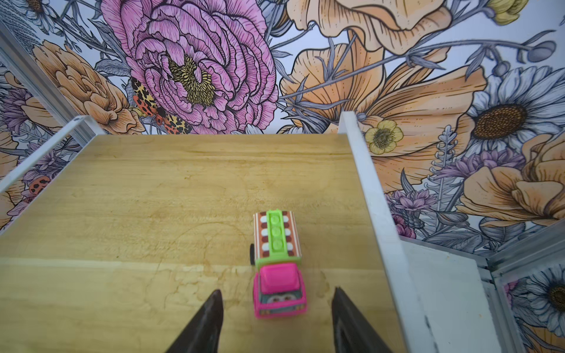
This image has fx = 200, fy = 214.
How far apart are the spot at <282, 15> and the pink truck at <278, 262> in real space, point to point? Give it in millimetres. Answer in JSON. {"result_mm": 313}
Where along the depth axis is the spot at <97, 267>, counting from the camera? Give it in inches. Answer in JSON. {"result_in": 5.4}
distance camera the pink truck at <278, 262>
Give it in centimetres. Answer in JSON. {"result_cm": 10.3}
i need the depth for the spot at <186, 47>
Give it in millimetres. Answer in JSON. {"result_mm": 353}
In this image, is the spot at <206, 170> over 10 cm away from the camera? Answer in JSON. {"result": true}
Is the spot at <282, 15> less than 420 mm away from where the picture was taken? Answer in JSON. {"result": true}
